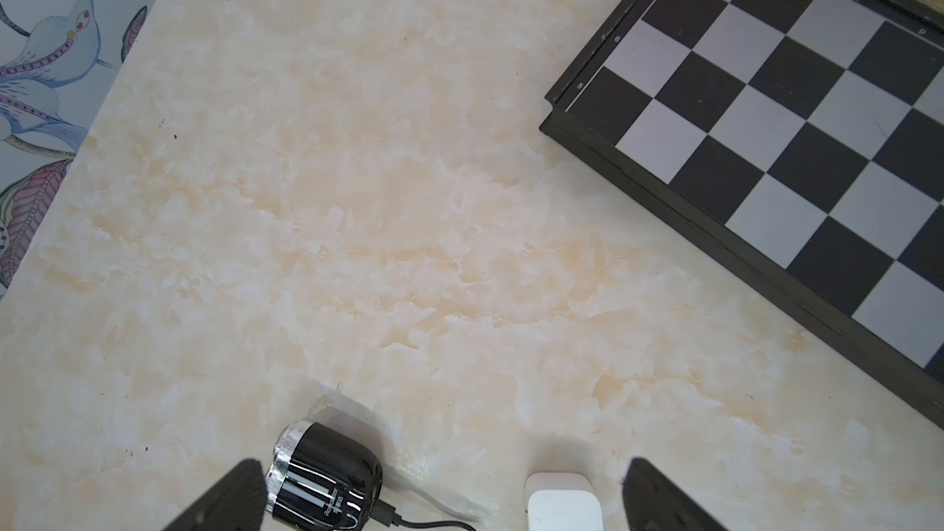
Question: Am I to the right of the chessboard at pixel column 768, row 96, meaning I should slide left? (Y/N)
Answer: N

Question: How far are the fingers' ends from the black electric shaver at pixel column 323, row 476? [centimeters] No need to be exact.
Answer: 16 cm

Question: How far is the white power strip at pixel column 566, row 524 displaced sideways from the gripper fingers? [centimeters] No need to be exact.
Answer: Right by 7 cm

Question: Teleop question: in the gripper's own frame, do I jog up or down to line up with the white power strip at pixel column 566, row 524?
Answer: Down

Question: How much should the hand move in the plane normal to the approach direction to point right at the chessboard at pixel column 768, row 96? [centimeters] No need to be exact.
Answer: Right by 18 cm; up by 8 cm

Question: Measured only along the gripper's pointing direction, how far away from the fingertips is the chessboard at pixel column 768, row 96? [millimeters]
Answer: 165 mm

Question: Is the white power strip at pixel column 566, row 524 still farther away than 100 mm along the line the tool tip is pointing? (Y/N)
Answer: N

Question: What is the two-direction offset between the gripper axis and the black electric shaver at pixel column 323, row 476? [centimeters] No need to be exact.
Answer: Left by 7 cm; down by 11 cm

